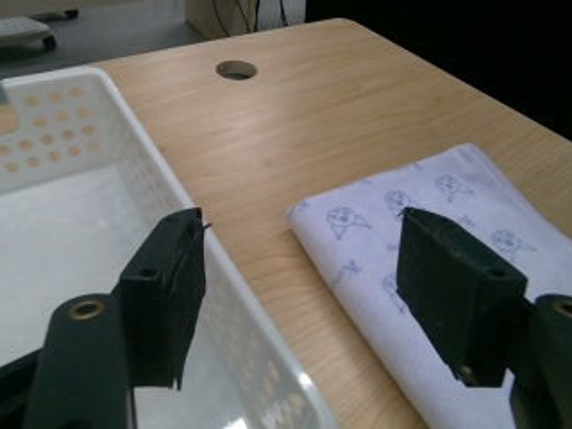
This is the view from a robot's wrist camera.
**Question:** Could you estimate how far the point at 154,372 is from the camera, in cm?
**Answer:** 7.2cm.

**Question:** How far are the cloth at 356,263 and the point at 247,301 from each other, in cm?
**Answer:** 10.6cm.

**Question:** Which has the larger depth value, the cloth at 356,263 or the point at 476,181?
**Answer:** The point at 476,181.

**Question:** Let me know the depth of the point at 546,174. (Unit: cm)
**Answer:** 38.6cm.

